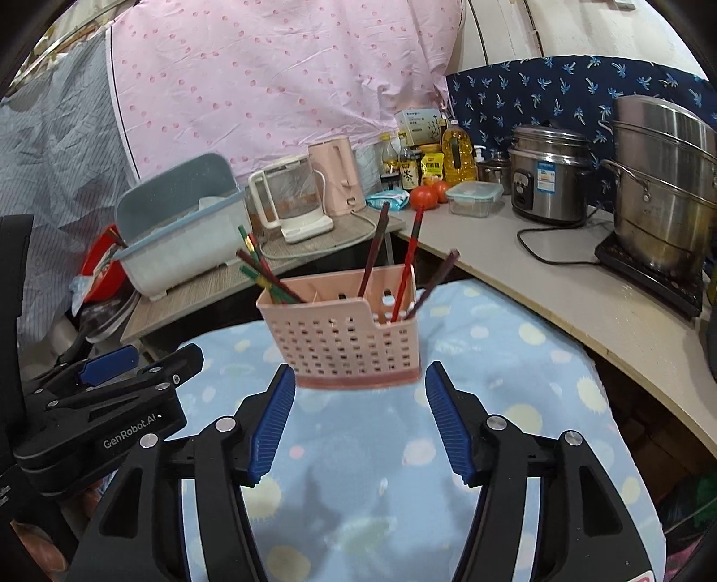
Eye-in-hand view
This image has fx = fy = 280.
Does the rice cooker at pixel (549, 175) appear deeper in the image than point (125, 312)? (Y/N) N
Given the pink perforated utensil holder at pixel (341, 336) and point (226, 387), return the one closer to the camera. pink perforated utensil holder at pixel (341, 336)
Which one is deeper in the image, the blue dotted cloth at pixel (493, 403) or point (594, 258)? point (594, 258)
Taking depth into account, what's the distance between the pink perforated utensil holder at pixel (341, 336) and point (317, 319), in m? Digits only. 0.034
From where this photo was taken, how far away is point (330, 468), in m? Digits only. 0.272
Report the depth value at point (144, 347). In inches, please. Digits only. 23.1
